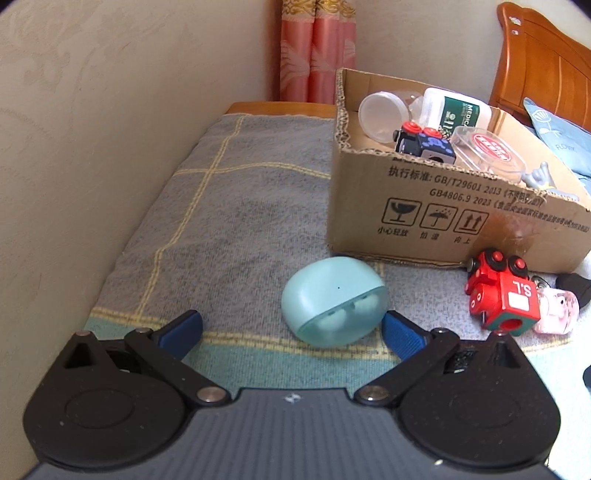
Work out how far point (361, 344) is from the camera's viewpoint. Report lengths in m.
About 0.143 m from the camera.
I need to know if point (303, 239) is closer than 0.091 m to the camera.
No.
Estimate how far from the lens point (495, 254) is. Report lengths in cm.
The camera is 14.8 cm from point (495, 254).
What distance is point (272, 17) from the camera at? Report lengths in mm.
About 463 mm.
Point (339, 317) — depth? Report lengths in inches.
I'd say 5.1 in.
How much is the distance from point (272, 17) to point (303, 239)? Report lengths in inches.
Approximately 23.2 in.
